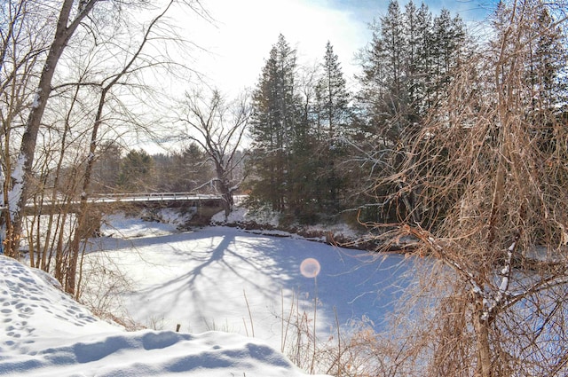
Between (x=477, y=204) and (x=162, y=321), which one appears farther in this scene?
(x=162, y=321)

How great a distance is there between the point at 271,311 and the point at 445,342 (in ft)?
17.6

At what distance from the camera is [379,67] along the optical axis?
1315 cm

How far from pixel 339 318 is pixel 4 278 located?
5.45 m

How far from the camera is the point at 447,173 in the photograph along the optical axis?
228 cm

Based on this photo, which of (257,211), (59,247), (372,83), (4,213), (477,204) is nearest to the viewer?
(477,204)

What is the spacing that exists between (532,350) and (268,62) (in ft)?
72.0

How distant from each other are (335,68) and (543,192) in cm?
1930

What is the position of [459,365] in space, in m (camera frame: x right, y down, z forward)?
(1.05, 1.06, 1.95)

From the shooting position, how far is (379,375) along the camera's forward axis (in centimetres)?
270

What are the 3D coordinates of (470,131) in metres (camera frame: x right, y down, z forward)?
(1.08, -0.33, 1.87)

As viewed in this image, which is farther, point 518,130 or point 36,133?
point 36,133

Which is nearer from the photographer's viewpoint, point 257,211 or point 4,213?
point 4,213

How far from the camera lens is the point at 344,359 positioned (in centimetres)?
374

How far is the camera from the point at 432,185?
6.64 feet

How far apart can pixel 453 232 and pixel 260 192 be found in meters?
18.8

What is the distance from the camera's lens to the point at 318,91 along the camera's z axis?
19625mm

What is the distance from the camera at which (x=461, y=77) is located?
192cm

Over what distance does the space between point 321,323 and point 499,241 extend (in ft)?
16.7

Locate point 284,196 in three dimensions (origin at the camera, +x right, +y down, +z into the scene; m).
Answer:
(0.03, 0.48, 19.73)

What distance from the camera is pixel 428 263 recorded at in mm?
2182

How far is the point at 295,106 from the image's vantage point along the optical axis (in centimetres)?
2062

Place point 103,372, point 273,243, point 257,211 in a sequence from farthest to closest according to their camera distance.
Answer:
point 257,211 > point 273,243 > point 103,372
